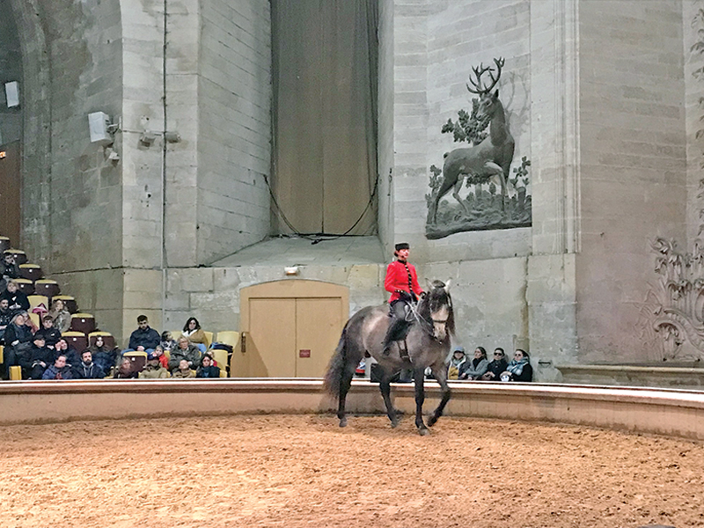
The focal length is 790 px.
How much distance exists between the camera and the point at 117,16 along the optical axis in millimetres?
15203

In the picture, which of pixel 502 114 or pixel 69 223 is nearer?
pixel 502 114

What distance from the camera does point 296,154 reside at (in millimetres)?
17594

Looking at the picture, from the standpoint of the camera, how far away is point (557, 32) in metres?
12.5

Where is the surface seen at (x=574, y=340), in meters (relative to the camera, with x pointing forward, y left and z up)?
(12.07, -3.40, -1.16)

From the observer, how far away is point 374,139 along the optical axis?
17.2 metres

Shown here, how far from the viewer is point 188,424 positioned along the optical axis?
8.45 meters

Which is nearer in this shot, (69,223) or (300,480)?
(300,480)

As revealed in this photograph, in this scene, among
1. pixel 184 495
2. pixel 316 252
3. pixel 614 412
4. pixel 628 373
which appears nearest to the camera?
pixel 184 495

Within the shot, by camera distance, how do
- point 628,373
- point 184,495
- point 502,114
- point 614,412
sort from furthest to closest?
1. point 502,114
2. point 628,373
3. point 614,412
4. point 184,495

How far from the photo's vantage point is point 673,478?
5.48 m

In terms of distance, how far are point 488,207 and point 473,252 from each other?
31.7 inches

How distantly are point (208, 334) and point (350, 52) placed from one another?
7.13 metres

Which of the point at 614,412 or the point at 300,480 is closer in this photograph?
the point at 300,480

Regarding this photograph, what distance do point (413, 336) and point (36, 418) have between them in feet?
13.8

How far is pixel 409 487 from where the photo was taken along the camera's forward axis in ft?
17.4

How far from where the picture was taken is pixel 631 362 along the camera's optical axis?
12203 mm

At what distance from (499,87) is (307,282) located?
493 centimetres

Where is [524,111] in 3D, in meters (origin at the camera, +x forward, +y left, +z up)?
(12.97, -2.84, 2.51)

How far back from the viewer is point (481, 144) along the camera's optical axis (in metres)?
13.3

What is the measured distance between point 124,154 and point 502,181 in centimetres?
712

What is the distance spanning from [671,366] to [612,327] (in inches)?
41.0

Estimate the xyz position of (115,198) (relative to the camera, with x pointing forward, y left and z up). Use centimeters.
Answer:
(1512, 452, 125)
